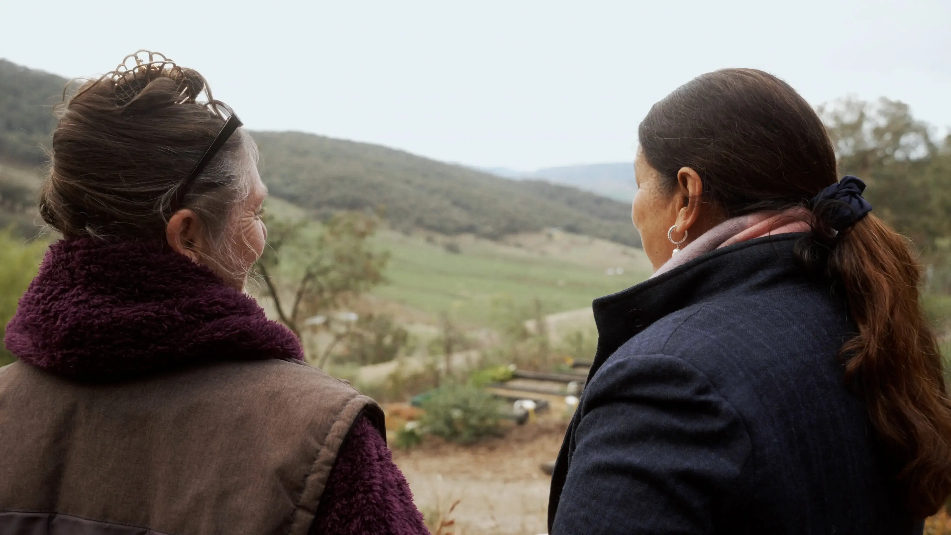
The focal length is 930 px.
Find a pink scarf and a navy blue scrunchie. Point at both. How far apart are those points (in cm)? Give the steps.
Pink scarf: at (740, 232), depth: about 92.1 cm
Navy blue scrunchie: at (844, 203), depth: about 90.0 cm
Gap across the image: about 9.9 cm
Depth gap = 92.1 - 90.0 = 2.1 cm
Distance = sqrt(gap across the image^2 + depth gap^2) = sqrt(9.9^2 + 2.1^2) = 10.1 cm
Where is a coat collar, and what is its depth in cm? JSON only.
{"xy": [689, 288], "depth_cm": 91.6}
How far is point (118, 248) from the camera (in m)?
0.863
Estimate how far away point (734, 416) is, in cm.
84.7
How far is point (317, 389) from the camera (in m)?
0.850
